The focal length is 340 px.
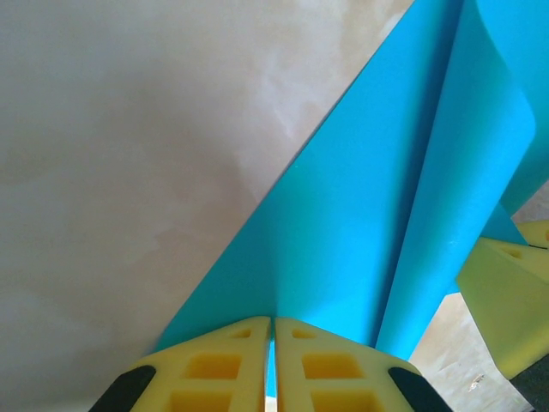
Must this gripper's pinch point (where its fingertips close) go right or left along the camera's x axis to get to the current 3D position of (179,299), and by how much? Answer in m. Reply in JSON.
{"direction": "left", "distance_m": 0.021}

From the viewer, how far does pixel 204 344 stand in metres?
0.073

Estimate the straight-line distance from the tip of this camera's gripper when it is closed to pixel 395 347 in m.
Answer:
0.050

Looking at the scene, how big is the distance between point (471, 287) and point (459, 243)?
0.104ft

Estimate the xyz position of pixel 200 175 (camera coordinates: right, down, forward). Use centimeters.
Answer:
(-1.3, -0.6, 6.4)

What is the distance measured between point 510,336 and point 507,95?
0.071 metres

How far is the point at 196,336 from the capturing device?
82 mm

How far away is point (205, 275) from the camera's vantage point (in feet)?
0.246

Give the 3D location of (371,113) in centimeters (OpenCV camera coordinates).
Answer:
(2.3, -2.1, 7.5)

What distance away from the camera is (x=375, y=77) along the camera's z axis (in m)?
0.072

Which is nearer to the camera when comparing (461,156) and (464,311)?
(461,156)

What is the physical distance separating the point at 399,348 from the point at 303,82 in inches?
3.80

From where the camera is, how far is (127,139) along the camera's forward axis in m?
0.055

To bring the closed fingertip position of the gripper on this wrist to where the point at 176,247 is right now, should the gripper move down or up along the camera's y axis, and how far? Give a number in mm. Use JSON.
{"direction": "up", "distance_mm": 26}

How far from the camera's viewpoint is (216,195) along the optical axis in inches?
2.66

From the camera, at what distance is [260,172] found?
0.229 feet

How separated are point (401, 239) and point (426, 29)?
5.7 centimetres

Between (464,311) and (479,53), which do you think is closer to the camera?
(479,53)

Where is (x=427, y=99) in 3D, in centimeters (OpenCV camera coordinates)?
(3.8, -2.7, 8.1)

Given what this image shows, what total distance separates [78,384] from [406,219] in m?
0.093

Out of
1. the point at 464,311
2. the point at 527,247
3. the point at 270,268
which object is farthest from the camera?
the point at 464,311

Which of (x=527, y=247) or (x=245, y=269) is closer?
(x=245, y=269)

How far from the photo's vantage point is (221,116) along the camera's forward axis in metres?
0.061

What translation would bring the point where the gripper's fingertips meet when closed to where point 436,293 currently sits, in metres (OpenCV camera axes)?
(0.049, -0.009, 0.006)

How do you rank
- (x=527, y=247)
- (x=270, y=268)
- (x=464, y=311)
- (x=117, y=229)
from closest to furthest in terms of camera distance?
(x=117, y=229) < (x=270, y=268) < (x=527, y=247) < (x=464, y=311)

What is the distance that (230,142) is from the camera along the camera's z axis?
0.064m

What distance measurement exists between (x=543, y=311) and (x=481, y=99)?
6.1 cm
